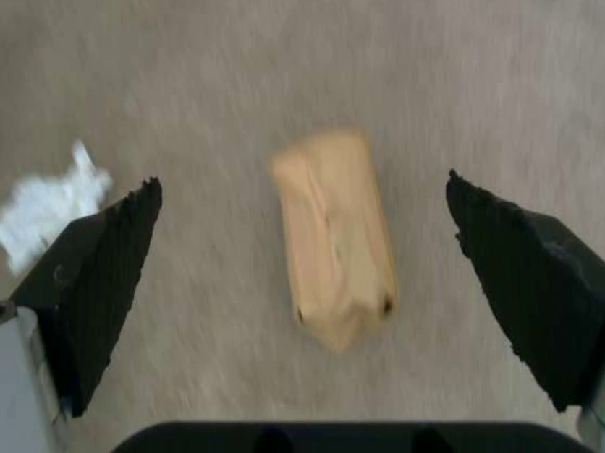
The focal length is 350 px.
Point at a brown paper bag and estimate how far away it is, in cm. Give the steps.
Location: (335, 228)
Endpoints: (286, 248), (388, 230)
Size in the image = √((388 − 286)² + (248 − 230)²) = 104 px
Real size ≈ 8.8 cm
Depth = focal length × real size ÷ size in the image = 350 × 8.8 ÷ 104 = 29.6 cm
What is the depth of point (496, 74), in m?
0.416
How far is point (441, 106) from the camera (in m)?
0.407
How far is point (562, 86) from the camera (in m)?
0.414
